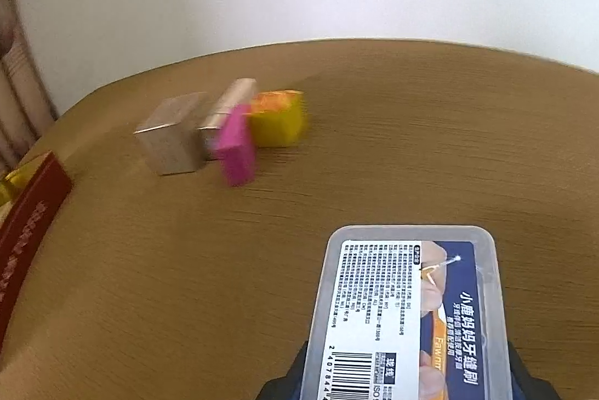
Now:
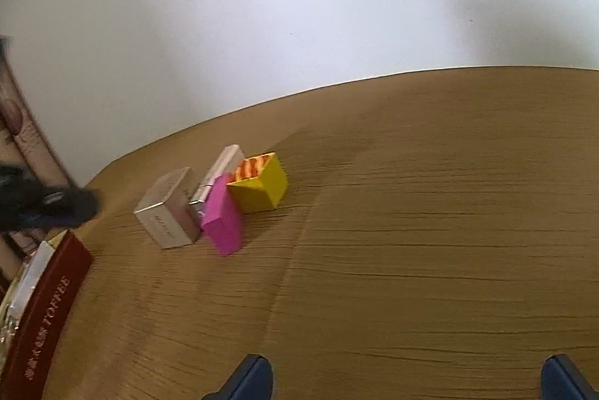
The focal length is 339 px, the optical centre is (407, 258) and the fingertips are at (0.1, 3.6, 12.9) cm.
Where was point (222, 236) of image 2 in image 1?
[233, 166]
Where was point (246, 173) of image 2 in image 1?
[265, 106]
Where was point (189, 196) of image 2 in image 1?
[198, 122]
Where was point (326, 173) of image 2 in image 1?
[342, 119]
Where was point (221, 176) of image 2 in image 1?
[237, 106]
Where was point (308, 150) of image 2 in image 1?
[323, 95]
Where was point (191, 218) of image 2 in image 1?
[197, 145]
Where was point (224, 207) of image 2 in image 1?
[241, 136]
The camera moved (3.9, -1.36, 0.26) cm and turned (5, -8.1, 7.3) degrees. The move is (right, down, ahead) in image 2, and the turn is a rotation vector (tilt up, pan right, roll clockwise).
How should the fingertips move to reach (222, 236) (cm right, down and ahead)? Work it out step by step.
In image 1: (233, 166)
Lens distortion: significant, but it mostly cancels in the depth
With the camera's turn undone = (233, 166) rotated by (-5, 8.1, -7.3) degrees = (284, 220)
Shift in x = 284 - 222 = 62 px
Pixels from centre = 284 - 407 = -123 px
Depth = (focal length * move right - pixels from centre * move ahead) / shift = (339 * 3.9 - (-123) * 0.26) / 62 = (1322.1 - (-31.98)) / 62 = 1354.08 / 62 = 21.8 cm
Right of the camera ≈ -13.4 cm
Down from the camera ≈ -1.6 cm
Offset = (right, down, depth) - fingertips = (-13.4, -1.6, 21.8) - (0.1, 3.6, 12.9) = (-13.5, -5.2, 8.9) cm
Would the fingertips close on that exact spot? no
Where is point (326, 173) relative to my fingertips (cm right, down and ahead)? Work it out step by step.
In image 1: (342, 119)
Lens distortion: small
With the camera's turn undone = (342, 119) rotated by (-5, 8.1, -7.3) degrees = (377, 161)
Shift in x = 377 - 326 = 51 px
Pixels from centre = 377 - 407 = -30 px
Depth = (focal length * move right - pixels from centre * move ahead) / shift = (339 * 3.9 - (-30) * 0.26) / 51 = (1322.1 - (-7.8)) / 51 = 1329.9 / 51 = 26.1 cm
Right of the camera ≈ -6.5 cm
Down from the camera ≈ -6.8 cm
Offset = (right, down, depth) - fingertips = (-6.5, -6.8, 26.1) - (0.1, 3.6, 12.9) = (-6.6, -10.4, 13.2) cm
Would the fingertips close on that exact spot? no
